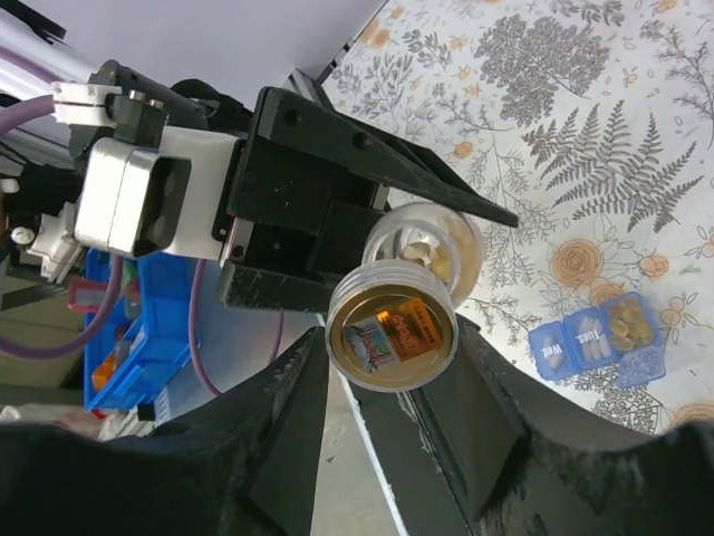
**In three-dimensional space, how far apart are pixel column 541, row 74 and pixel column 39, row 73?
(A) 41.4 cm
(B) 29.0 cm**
A

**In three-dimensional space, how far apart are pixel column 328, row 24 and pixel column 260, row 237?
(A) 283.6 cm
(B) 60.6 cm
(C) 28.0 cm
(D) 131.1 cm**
B

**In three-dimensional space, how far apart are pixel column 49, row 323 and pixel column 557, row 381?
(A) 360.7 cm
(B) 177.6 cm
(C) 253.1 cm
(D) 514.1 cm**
C

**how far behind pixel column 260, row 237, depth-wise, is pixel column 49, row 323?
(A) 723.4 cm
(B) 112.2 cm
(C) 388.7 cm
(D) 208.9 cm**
D

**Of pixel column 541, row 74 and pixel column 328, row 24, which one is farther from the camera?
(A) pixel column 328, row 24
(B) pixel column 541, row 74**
A

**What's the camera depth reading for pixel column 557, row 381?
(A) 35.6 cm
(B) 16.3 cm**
A

